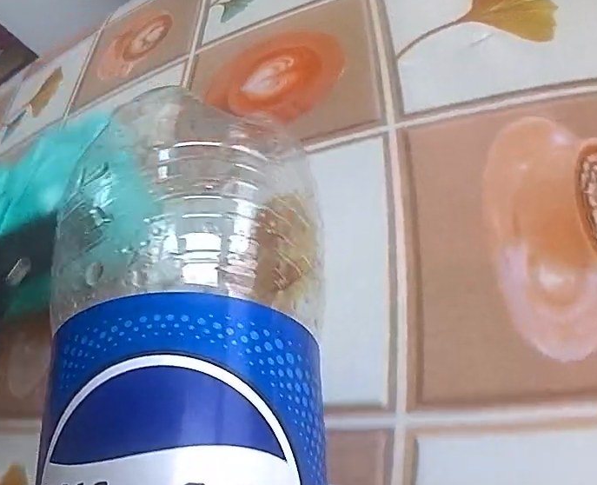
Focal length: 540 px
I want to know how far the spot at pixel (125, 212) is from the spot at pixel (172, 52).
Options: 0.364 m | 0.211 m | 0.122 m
0.211 m
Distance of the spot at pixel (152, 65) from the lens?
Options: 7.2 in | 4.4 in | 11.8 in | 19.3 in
11.8 in
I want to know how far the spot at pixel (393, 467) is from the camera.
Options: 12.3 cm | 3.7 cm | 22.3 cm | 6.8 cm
12.3 cm
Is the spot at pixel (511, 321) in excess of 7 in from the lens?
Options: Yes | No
No
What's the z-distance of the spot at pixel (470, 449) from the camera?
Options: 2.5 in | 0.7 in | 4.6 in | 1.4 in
4.6 in
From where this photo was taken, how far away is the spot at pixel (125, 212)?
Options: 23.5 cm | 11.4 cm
11.4 cm
